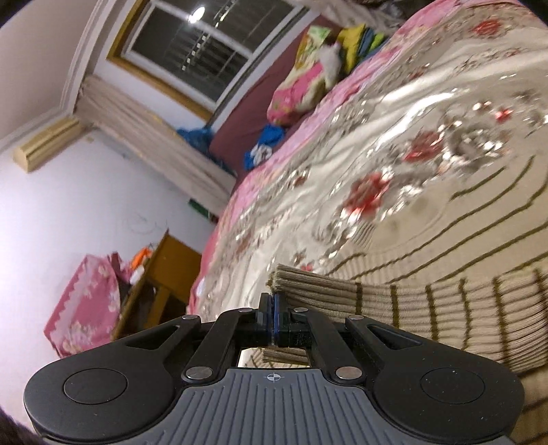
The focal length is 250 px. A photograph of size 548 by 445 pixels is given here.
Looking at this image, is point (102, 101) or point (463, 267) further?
point (102, 101)

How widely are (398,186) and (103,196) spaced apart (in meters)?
2.26

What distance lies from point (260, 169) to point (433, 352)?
1235mm

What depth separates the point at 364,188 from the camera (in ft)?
1.34

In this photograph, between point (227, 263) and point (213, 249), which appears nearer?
point (227, 263)

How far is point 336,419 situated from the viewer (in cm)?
4.1

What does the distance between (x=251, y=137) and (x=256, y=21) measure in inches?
43.62

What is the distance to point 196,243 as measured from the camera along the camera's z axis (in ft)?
7.34

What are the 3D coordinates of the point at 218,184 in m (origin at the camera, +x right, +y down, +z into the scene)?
(-0.521, -0.482, 2.260)

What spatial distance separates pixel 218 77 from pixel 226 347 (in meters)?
2.55

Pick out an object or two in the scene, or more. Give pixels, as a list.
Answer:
- raised sleeve cuff [308, 287]

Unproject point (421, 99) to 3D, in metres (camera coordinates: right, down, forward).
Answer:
(0.281, -0.267, 0.381)

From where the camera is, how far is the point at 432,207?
0.838ft

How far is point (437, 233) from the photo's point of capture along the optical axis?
23.2 cm

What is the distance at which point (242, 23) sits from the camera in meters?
1.64

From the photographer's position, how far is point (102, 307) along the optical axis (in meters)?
1.29

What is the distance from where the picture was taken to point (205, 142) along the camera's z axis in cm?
221.6

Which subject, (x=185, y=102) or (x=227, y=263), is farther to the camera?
(x=185, y=102)
